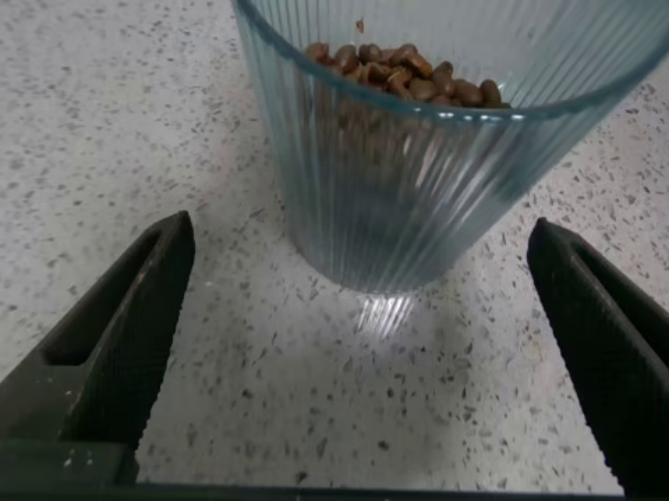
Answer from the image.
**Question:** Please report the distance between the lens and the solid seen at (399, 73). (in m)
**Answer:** about 0.140 m

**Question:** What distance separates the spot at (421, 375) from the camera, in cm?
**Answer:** about 15.6 cm

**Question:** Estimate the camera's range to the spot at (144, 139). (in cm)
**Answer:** about 19.0 cm

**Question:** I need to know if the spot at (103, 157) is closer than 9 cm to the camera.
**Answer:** no

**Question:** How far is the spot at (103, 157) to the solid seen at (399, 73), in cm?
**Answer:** about 12.7 cm

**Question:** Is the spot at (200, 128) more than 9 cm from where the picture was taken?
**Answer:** yes

